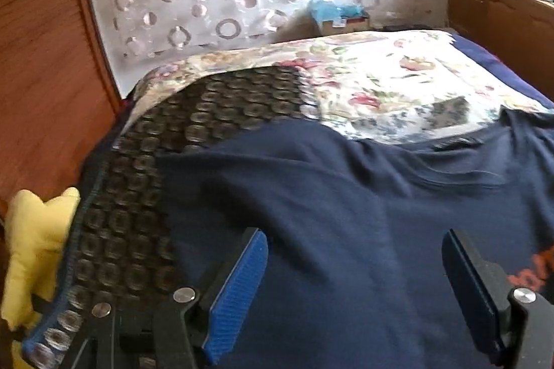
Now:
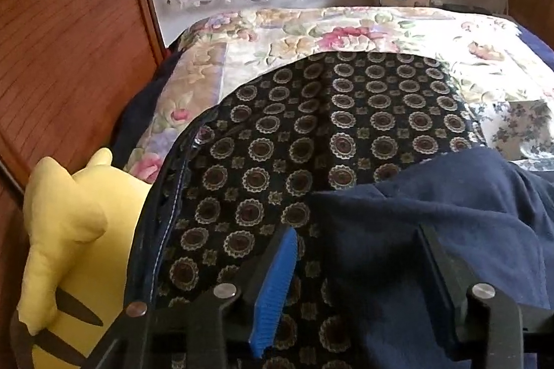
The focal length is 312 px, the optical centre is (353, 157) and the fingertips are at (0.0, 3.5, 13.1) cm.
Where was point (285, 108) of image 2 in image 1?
[171, 118]
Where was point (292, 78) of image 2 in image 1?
[182, 98]
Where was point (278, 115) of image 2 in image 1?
[164, 124]
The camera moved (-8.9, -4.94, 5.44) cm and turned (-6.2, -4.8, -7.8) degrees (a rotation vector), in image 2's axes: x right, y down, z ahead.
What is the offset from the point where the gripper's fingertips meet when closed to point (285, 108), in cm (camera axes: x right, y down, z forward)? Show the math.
Same point in image 1: (171, 118)
Lens distortion: too large to triangulate
Depth by eye ≈ 18.6 cm
Right of the camera ≈ -4.2 cm
Down from the camera ≈ -3.0 cm
From the fingertips = (right, down, depth) - fingertips = (-4.2, -3.0, 18.6) - (0.0, 3.5, 13.1) = (-4.2, -6.5, 5.5) cm
Is that point where the fingertips would close? no
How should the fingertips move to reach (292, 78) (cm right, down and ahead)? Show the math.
Same point in image 1: (182, 98)
Lens distortion: too large to triangulate
Depth by eye ≈ 20.7 cm
Right of the camera ≈ -4.2 cm
Down from the camera ≈ -5.5 cm
From the fingertips = (right, down, depth) - fingertips = (-4.2, -5.5, 20.7) - (0.0, 3.5, 13.1) = (-4.2, -9.0, 7.6) cm
Is that point where the fingertips would close? no
